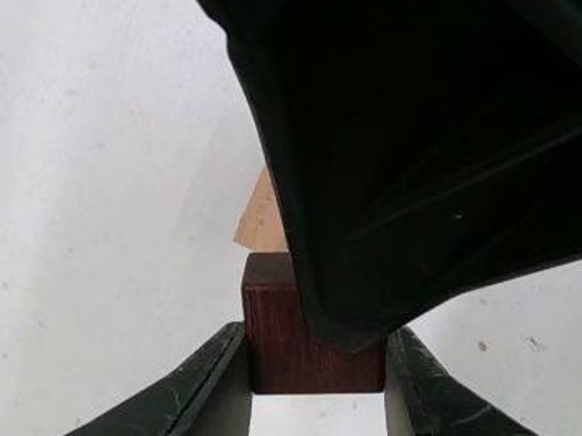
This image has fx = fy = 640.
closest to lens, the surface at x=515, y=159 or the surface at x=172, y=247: the surface at x=515, y=159
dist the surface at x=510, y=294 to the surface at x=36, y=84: 0.309 metres
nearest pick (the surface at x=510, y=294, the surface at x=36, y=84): the surface at x=510, y=294
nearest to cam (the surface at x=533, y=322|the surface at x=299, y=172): the surface at x=299, y=172
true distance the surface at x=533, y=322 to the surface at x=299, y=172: 0.276 metres
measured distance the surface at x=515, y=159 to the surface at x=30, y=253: 0.383 metres
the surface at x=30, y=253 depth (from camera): 0.410 metres
